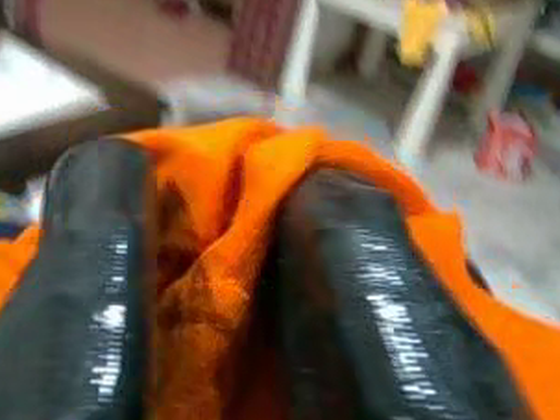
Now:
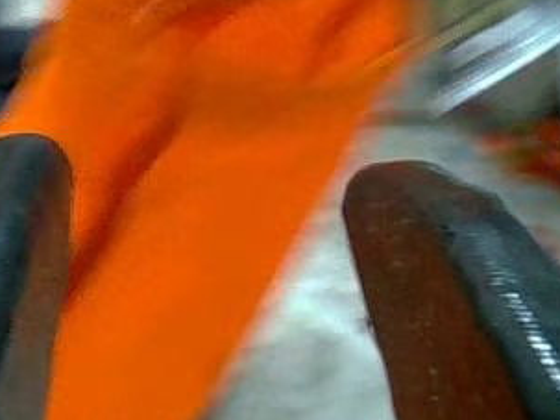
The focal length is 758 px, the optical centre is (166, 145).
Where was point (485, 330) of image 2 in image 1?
on the gripper
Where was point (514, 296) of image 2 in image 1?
on the gripper
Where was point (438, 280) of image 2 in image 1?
on the gripper
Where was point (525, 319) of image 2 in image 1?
on the gripper
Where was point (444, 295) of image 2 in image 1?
on the gripper
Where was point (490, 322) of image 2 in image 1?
on the gripper
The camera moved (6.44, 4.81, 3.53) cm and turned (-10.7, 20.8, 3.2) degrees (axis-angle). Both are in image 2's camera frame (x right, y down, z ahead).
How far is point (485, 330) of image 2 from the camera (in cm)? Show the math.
In image 1: it moves with the camera, so can't triangulate
Depth ≈ 6.5 cm
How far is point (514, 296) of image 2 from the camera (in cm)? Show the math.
In image 1: it moves with the camera, so can't triangulate
Depth ≈ 6.5 cm
